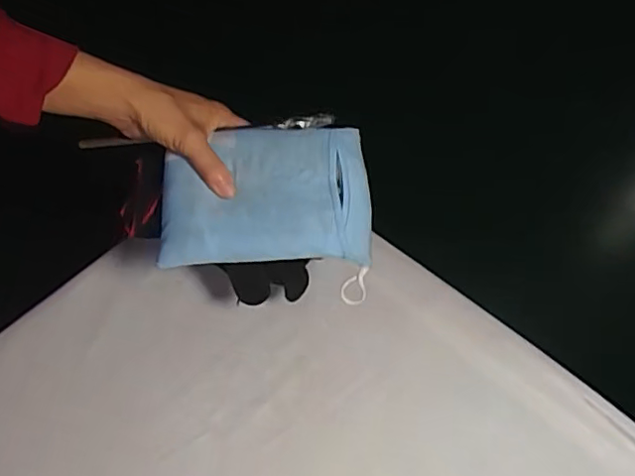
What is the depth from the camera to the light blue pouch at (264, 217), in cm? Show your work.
Opposite edges: (161, 202), (371, 202)
Real span across the line of sight ≈ 16.5 cm
Span in pixels = 371 - 161 = 210 px
Focal length ≈ 580 px
Depth = focal length * real span / span in pixels = 580 * 16.5 / 210 = 45.6 cm
